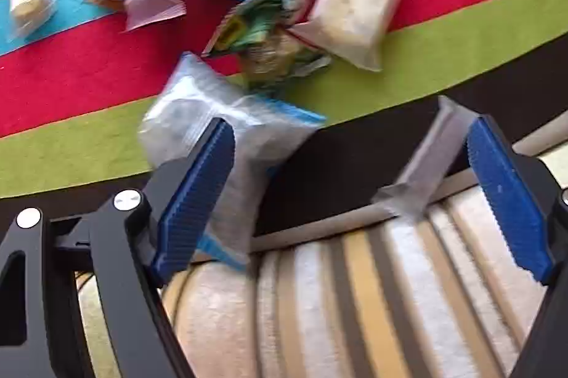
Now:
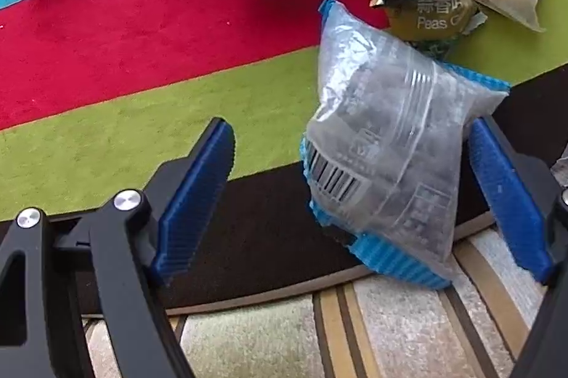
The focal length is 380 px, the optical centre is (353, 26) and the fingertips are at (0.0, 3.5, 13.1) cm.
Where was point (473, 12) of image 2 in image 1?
[305, 57]
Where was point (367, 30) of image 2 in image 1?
[199, 74]
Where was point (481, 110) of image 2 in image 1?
[277, 139]
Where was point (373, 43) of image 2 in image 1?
[193, 84]
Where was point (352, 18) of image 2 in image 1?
[195, 65]
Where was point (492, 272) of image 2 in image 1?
[294, 273]
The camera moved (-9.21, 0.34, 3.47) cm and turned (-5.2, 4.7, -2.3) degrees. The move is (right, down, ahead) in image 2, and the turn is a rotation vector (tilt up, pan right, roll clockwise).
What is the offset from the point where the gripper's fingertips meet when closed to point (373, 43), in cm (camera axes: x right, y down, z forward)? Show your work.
In image 1: (193, 84)
Lens distortion: too large to triangulate
Depth ≈ 11.5 cm
Right of the camera = (x - centre x) · depth / focal length = (373 - 353) · 11.5 / 380 = 0.6 cm
Down from the camera = (y - centre y) · depth / focal length = (43 - 26) · 11.5 / 380 = 0.5 cm
Offset = (right, down, depth) - fingertips = (0.6, 0.5, 11.5) - (0.0, 3.5, 13.1) = (0.6, -3.0, -1.6) cm
If I closed now, would that point be between the fingertips? no
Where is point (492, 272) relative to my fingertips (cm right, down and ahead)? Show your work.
In image 1: (294, 273)
Lens distortion: too large to triangulate
Depth ≈ 11.2 cm
Right of the camera ≈ 5.2 cm
Down from the camera ≈ 9.1 cm
Offset = (right, down, depth) - fingertips = (5.2, 9.1, 11.2) - (0.0, 3.5, 13.1) = (5.2, 5.6, -1.9) cm
If I closed now, would that point be between the fingertips? no
